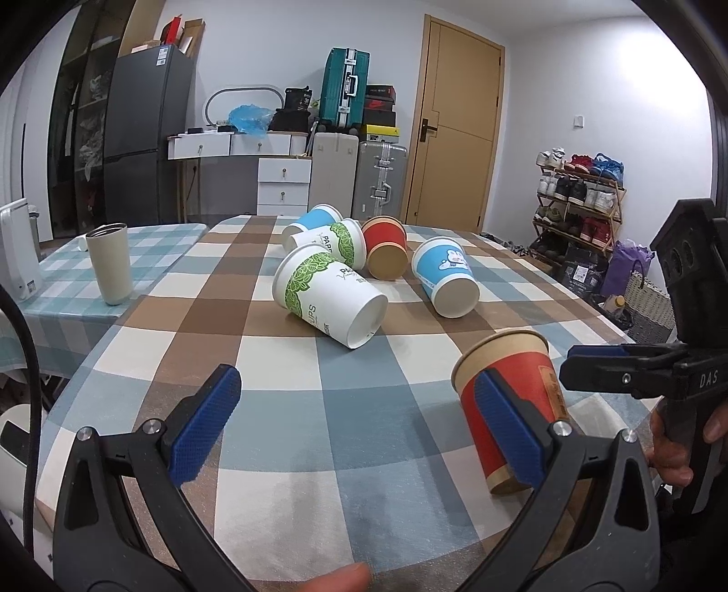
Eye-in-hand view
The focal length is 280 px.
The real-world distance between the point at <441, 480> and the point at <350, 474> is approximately 0.06 metres.
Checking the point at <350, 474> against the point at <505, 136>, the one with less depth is the point at <350, 474>.
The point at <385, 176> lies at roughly 1.93 metres from the camera.
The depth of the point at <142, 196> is 1.51 metres.
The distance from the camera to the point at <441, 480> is 0.14 metres.
